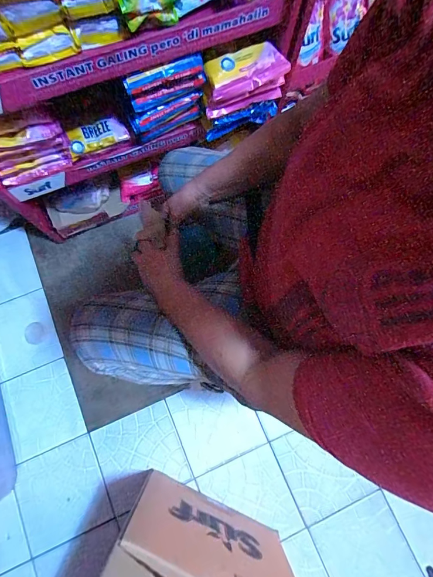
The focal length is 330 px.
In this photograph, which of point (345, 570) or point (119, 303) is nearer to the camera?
point (119, 303)

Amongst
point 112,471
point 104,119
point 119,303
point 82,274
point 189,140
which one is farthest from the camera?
point 82,274

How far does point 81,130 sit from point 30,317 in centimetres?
51.9

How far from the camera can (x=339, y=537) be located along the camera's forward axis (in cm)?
80.6

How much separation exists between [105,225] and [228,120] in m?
0.47

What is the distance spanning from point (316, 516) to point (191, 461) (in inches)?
12.60

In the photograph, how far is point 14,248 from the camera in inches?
36.04

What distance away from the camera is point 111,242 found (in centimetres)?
93.8

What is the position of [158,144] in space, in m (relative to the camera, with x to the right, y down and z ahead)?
(-0.129, -0.318, 0.705)

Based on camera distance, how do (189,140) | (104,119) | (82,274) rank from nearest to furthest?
1. (104,119)
2. (189,140)
3. (82,274)

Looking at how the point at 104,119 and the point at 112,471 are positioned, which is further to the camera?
the point at 112,471

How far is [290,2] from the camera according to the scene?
1.631 feet

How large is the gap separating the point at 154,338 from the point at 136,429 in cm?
47.2

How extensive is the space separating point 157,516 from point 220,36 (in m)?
0.87

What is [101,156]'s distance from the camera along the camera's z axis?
2.217 feet

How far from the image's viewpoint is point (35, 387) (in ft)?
2.77

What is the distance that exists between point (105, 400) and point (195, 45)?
2.627 feet

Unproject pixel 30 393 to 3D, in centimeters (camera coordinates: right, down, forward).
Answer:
(-47.4, 26.3, 84.1)

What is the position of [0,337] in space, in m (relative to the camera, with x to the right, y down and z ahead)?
(-0.575, 0.128, 0.872)

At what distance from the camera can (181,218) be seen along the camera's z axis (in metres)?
0.56

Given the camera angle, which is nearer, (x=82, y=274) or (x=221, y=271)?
(x=221, y=271)

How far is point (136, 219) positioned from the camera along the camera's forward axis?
947mm

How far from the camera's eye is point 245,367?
1.125 ft
